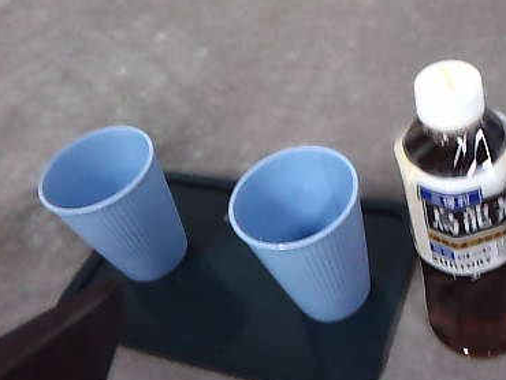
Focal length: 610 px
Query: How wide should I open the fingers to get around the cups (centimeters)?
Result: 7.9
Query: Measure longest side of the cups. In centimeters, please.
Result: 12.1
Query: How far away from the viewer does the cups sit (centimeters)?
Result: 41.4
